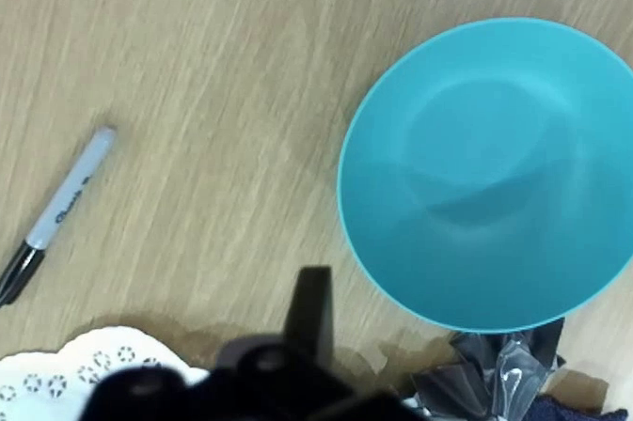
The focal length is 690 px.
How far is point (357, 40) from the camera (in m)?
0.395
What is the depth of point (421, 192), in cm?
43.0
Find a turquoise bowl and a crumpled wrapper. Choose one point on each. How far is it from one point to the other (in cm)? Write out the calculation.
Turquoise bowl: pixel (502, 174), depth ≈ 43.4 cm
Crumpled wrapper: pixel (494, 381), depth ≈ 45.3 cm
Difference across the image ≈ 13.5 cm
Depth difference = 45.3 - 43.4 = 1.9 cm
Straight-line distance = sqrt(difference across the image^2 + depth difference^2) = sqrt(13.5^2 + 1.9^2) = 13.6 cm
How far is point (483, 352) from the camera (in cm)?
45.5
